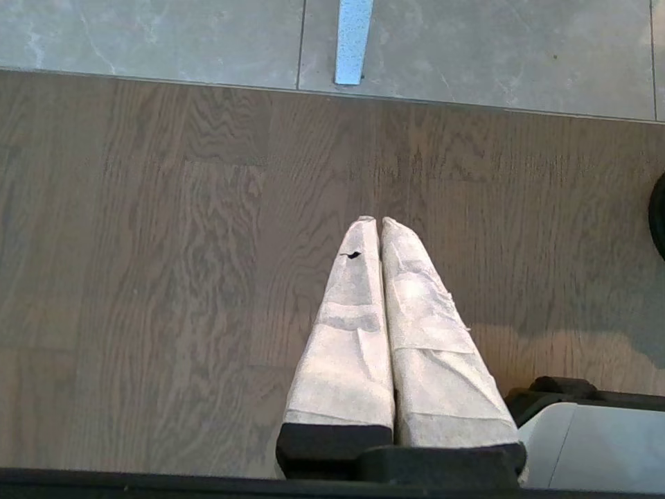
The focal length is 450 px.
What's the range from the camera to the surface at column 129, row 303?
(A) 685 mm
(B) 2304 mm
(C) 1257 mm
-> A
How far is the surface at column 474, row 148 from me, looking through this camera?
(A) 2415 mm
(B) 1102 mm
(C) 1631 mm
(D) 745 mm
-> D
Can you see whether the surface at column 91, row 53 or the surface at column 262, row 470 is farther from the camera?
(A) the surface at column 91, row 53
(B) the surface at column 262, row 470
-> A
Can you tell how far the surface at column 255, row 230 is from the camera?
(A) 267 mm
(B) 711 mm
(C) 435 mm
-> B
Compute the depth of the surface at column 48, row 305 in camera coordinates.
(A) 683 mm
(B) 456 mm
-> A
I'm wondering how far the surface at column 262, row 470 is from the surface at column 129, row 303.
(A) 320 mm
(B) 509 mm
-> A
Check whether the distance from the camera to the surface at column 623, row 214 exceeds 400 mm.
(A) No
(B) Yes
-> B
